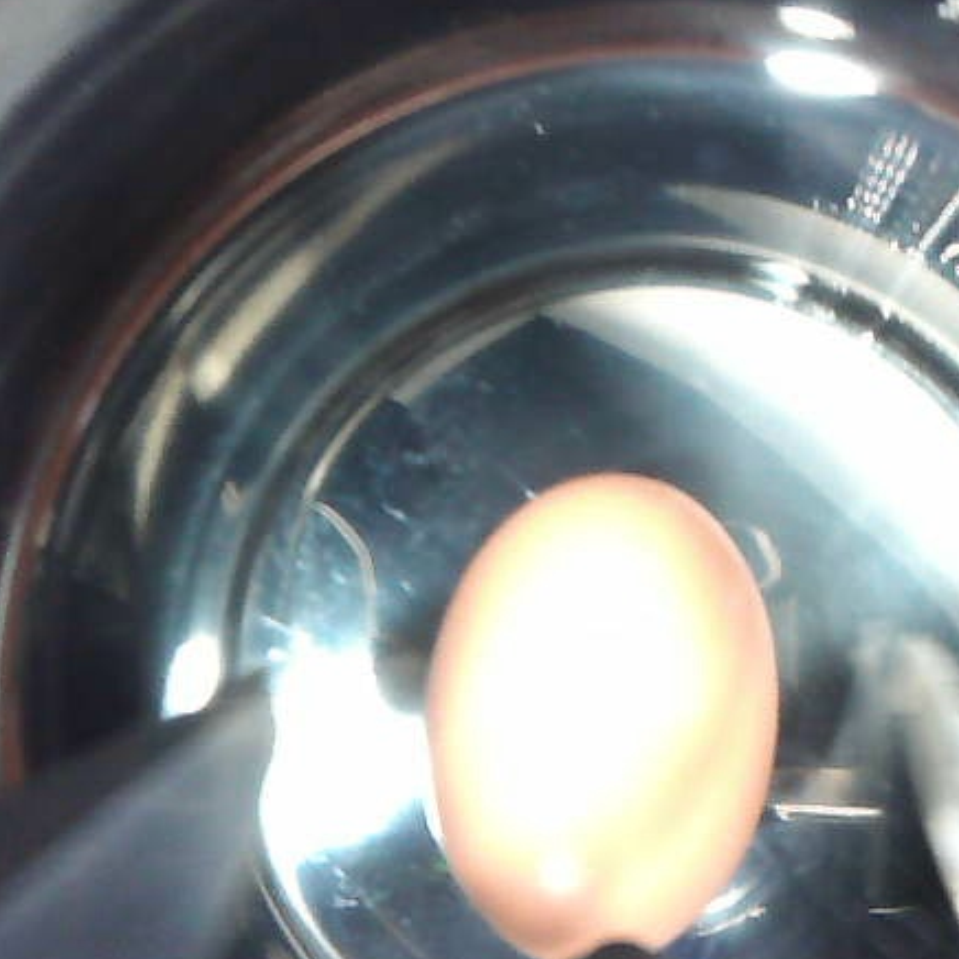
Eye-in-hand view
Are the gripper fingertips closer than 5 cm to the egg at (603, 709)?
yes
